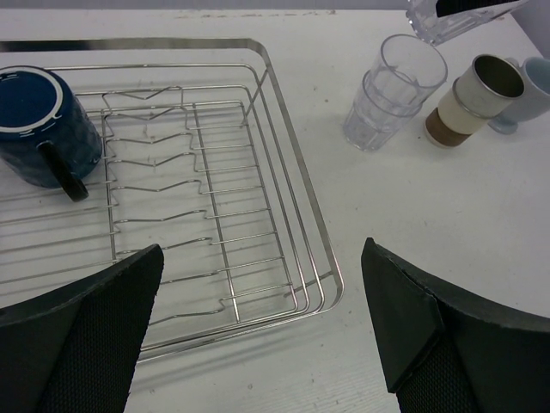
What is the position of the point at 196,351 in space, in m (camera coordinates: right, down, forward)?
(-0.084, 0.142, 0.333)

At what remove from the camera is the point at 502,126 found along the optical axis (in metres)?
0.56

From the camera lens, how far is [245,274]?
0.38 metres

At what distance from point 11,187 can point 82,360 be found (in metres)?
0.37

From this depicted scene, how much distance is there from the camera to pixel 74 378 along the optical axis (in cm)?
8.7

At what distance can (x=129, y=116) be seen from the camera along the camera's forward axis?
0.43 metres

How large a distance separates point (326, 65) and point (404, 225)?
0.29 meters

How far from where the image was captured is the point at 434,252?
43.9cm

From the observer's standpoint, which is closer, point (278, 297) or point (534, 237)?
point (278, 297)

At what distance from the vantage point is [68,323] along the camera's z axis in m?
0.08

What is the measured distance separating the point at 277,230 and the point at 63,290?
314 mm

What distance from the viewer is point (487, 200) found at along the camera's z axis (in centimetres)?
49.6

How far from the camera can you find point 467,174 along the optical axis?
1.670ft

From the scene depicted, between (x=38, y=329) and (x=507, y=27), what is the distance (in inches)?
36.92

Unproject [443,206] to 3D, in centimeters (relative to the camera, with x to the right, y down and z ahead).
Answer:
(23.1, -0.3, 47.3)

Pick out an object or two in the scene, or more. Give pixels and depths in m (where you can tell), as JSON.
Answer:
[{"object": "stacked clear tumblers", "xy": [395, 90]}, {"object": "pale blue cup", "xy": [528, 86]}, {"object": "dark blue handled mug", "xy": [39, 125], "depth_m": 0.277}]

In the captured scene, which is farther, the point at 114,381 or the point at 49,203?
the point at 49,203

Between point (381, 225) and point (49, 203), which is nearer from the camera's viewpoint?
point (49, 203)
